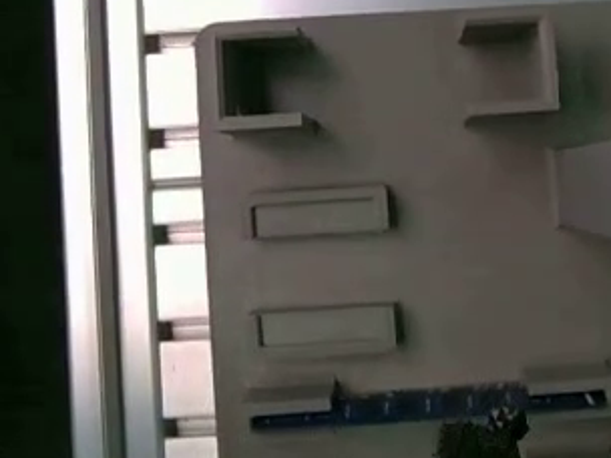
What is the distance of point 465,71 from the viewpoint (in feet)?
1.03

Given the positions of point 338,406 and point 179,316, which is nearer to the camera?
point 338,406

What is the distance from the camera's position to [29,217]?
3.960 ft

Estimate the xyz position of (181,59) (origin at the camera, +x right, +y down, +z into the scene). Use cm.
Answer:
(-5.1, -7.1, 33.7)

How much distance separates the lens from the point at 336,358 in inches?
13.02

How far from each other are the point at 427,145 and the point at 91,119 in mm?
139

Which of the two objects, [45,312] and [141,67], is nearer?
[141,67]

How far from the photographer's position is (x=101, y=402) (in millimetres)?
351

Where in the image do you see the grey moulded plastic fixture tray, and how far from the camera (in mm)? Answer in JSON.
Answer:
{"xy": [451, 234], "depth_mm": 321}

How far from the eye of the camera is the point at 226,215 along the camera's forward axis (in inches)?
13.11

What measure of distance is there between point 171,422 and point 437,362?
113mm

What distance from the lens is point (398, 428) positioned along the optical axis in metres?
0.33

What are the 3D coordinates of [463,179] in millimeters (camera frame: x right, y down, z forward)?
(64, -20, 319)

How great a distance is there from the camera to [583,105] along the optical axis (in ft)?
1.02

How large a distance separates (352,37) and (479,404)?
0.15 metres

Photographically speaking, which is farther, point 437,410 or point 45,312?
point 45,312

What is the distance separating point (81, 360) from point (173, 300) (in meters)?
0.04

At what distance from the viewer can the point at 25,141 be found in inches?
47.31
